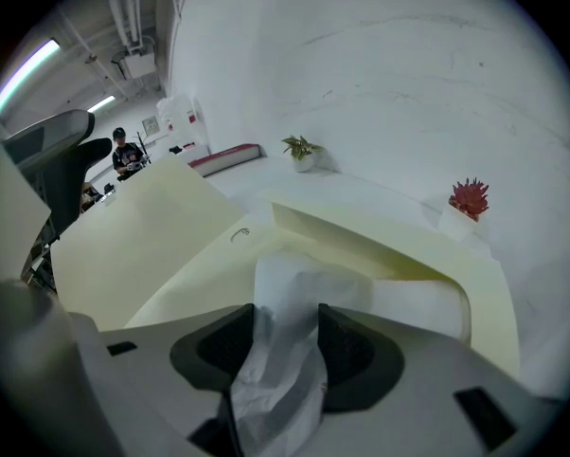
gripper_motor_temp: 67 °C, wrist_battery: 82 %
Input: Guess how far the point at (x=170, y=164) is from the lens. Report lengths in cm.
Output: Roughly 22.5 centimeters.
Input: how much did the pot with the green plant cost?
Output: I can't tell its price from a photo.
Input: For this image, determine the depth of the point at (x=216, y=135). Report lengths in cm.
Output: Roughly 83.1 centimeters.
Input: What's the z-distance of the point at (x=253, y=135) from the camera? Report lengths in cm.
Output: I'd estimate 51.3 centimeters.
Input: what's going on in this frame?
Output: A gripper with black finger pads is at some crumpled white paper-like or cloth-like material over a cream open container, with two small potted plants by a white wall and a person in the background.
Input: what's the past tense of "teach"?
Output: The past tense of "teach" is "taught".
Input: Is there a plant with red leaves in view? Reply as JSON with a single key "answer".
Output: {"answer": "yes"}
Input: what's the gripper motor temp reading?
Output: 67 °C
Input: Which is further into the scene, the point at (x=184, y=327) or the point at (x=156, y=245)?
Output: the point at (x=156, y=245)
